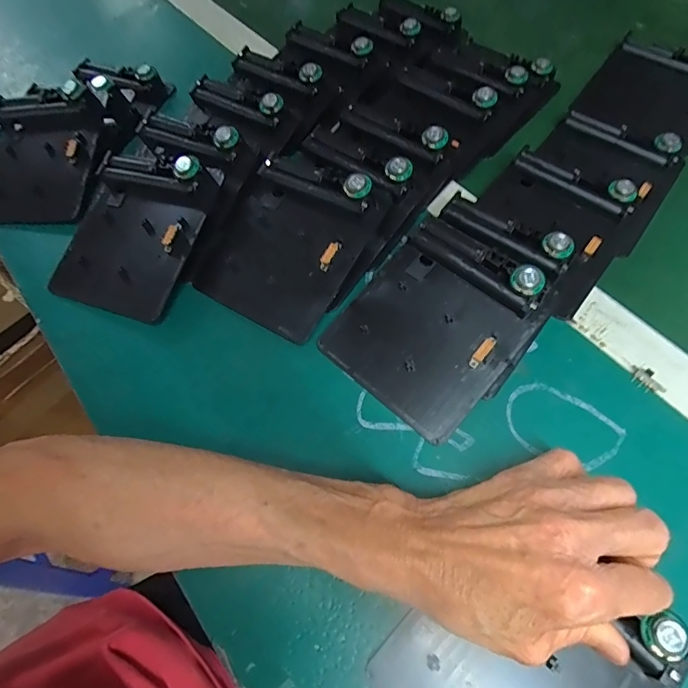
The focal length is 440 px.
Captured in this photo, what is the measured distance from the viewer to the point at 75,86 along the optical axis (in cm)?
38.2

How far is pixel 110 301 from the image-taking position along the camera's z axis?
335 mm

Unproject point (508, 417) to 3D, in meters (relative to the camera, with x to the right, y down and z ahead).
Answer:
(0.106, 0.047, 0.282)

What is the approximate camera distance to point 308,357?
307mm

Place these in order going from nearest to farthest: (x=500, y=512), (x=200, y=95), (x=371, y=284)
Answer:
1. (x=500, y=512)
2. (x=371, y=284)
3. (x=200, y=95)

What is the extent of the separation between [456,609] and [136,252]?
31.8 cm

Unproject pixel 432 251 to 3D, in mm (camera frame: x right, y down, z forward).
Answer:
(63, -66, 312)

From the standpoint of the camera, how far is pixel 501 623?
0.642ft

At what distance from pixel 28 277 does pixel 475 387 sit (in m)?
0.362

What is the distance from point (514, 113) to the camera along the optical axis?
0.399 m

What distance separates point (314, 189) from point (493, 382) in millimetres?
191

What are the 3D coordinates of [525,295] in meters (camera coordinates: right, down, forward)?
(0.117, -0.031, 0.282)

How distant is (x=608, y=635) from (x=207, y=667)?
266 mm

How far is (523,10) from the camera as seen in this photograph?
0.496 m

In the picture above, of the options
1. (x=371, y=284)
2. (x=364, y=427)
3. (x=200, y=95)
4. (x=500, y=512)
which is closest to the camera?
(x=500, y=512)

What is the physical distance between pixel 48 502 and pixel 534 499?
0.781 feet

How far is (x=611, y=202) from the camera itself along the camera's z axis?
33.6cm

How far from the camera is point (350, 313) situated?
31.3 cm

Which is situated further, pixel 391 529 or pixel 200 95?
pixel 200 95

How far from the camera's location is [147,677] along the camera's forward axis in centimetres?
29.9

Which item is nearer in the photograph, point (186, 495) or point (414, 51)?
point (186, 495)

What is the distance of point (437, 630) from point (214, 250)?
0.287 meters

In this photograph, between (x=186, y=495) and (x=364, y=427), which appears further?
(x=364, y=427)
